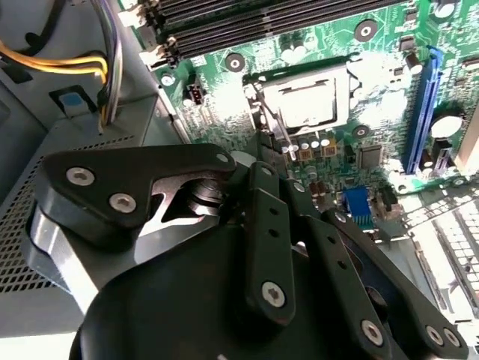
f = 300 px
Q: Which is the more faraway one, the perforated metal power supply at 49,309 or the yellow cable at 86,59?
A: The yellow cable
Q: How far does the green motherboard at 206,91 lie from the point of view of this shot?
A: 194 millimetres
